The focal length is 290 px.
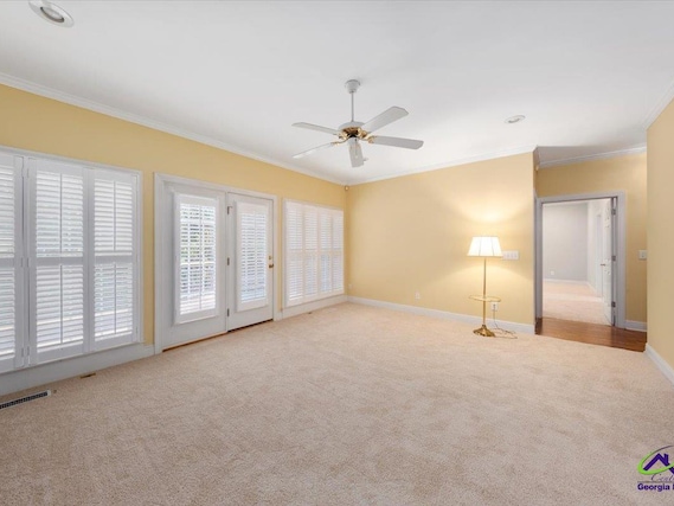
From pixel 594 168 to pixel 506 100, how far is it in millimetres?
3029

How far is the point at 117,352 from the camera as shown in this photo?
2.93 meters

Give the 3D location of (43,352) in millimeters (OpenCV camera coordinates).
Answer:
(-2689, 909, 2435)

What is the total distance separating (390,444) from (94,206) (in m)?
3.38

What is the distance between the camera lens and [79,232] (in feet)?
8.60

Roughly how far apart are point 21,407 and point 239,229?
9.08ft

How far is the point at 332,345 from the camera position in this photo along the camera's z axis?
367 cm

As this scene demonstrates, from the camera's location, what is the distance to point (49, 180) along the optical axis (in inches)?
97.2

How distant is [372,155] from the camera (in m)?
4.56

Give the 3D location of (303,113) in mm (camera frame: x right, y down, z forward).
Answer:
(-376, -1529, 3099)

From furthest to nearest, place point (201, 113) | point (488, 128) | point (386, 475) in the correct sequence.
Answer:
point (488, 128) → point (201, 113) → point (386, 475)

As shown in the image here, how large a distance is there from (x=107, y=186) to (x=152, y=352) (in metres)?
1.90

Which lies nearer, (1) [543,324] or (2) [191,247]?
(2) [191,247]

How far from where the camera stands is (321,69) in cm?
235

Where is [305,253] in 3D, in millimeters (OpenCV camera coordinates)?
(-620, -1, 5295)

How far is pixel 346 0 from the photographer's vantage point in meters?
1.71

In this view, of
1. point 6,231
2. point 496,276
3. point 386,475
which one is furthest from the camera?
point 496,276

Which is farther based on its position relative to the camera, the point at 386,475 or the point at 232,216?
the point at 232,216

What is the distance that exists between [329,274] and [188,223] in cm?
305

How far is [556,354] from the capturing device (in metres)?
3.47

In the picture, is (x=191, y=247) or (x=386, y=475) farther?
(x=191, y=247)

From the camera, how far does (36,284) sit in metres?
2.39

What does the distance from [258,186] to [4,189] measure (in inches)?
109
